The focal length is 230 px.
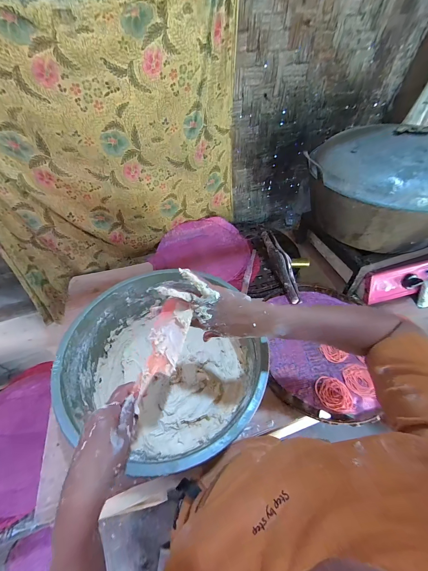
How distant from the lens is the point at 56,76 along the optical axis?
515 mm

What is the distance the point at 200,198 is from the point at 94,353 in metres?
0.628

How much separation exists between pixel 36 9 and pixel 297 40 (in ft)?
2.254

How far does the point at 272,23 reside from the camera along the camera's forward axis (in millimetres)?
656

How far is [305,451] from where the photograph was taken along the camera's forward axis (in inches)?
10.87

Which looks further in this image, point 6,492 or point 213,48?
point 6,492

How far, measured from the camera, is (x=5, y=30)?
45.2cm

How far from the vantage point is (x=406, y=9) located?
75.6cm

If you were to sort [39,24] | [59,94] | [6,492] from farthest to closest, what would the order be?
[6,492], [59,94], [39,24]

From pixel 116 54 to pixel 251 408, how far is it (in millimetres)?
797

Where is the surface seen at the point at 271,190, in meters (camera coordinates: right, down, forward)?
(0.270, -0.443, 1.073)

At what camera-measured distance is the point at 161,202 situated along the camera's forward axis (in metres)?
0.809

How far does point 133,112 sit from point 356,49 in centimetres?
78.7

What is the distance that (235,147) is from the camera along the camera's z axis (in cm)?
88.5

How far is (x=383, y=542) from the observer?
182 mm

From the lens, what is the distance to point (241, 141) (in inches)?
34.51

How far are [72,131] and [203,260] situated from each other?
50.1 cm

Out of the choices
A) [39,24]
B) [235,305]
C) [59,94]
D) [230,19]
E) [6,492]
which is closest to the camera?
[235,305]

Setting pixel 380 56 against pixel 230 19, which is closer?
pixel 230 19

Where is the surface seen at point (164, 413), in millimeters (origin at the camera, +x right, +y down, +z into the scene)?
(-104, 267, 480)

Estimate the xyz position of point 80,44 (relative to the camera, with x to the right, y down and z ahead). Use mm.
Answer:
(-291, -522, 498)

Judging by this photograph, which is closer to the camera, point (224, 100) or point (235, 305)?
point (235, 305)

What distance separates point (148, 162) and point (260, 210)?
1.956 ft
